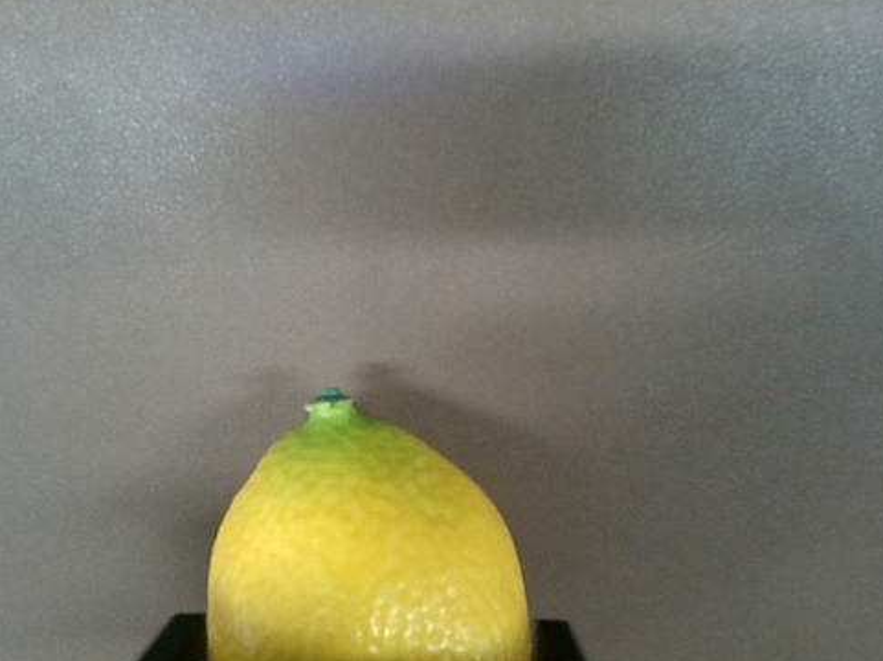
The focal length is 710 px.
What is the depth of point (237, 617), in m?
0.121
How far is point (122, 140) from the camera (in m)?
0.139
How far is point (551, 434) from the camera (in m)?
0.162
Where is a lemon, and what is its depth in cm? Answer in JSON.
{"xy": [369, 628], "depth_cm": 11.3}
